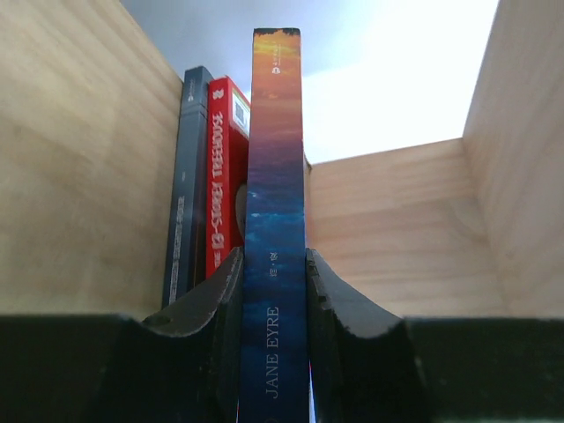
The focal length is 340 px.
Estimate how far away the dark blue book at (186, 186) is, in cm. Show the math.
True size ≈ 2.0 cm
Endpoints: (172, 185), (206, 188)
Apparent size = √((206 - 172)² + (188 - 185)²) = 34 px
Depth = focal length · true size / apparent size = 340 · 2.0 / 34 = 20.0 cm
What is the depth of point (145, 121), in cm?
19.1
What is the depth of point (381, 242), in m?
0.306
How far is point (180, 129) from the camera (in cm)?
22.5
